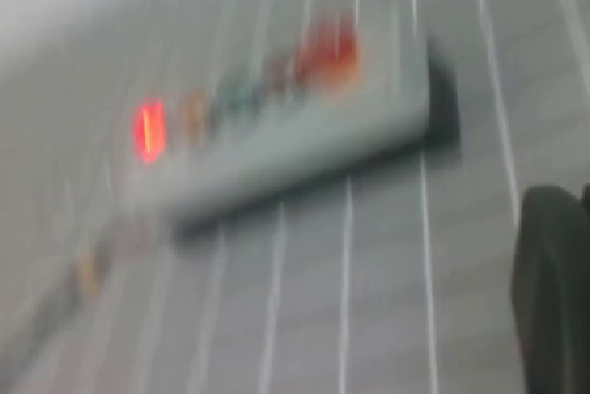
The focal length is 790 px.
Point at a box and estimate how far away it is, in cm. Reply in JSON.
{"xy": [309, 144], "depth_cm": 43.6}
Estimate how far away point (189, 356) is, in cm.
45.2
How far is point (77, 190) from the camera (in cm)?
66.3
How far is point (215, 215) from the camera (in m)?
0.498
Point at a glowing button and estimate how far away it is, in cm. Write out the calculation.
Pixel: (148, 128)
Endpoints: (147, 100), (151, 163)
Size in the image = √((151 - 147)² + (163 - 100)²) = 63 px
Physical size ≈ 4.1 cm
Depth = focal length × physical size / size in the image = 790 × 4.1 / 63 = 51.4 cm
